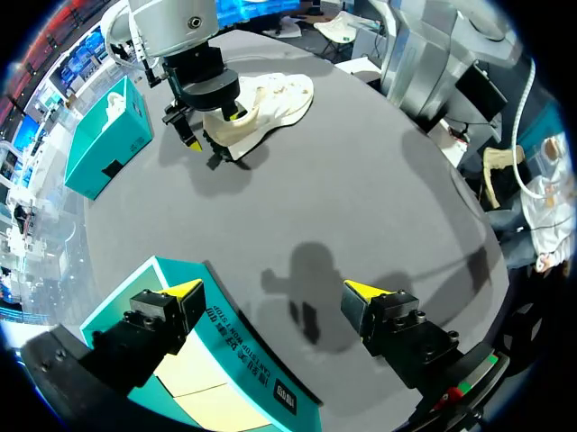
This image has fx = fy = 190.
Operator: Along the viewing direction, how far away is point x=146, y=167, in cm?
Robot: It's about 39.8 centimeters away.
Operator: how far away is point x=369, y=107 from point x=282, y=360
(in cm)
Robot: About 59.9 centimeters, straight-line.
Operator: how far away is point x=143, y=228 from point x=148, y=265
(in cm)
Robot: Somewhere around 22.8 centimeters.
